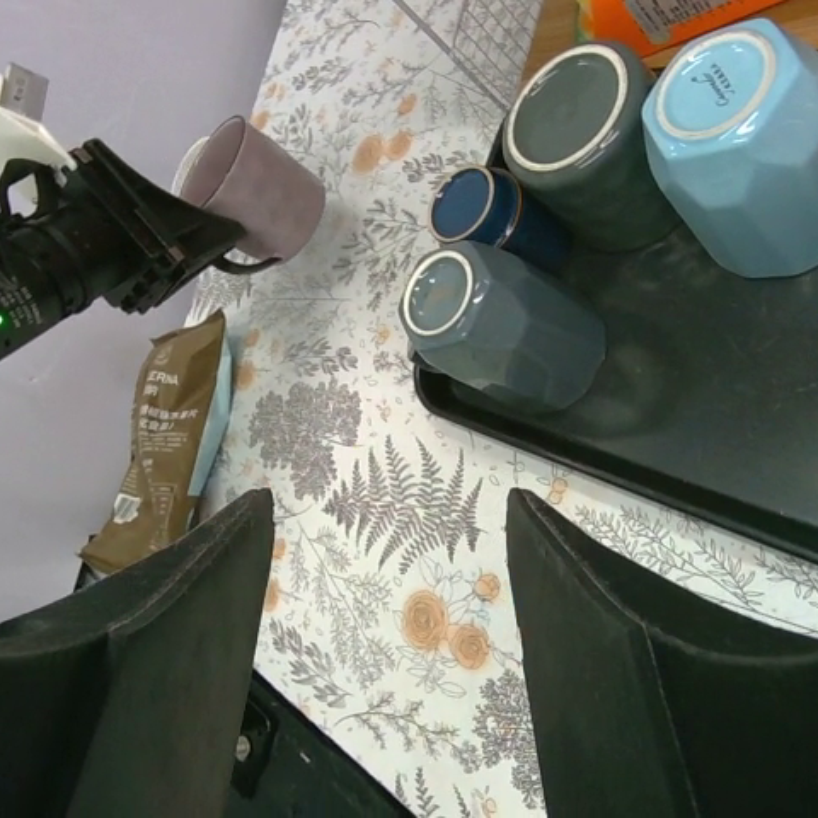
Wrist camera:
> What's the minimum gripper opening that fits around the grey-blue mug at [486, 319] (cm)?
around 7.2 centimetres
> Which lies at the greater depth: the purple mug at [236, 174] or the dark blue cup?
the purple mug
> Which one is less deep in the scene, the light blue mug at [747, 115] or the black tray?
the light blue mug
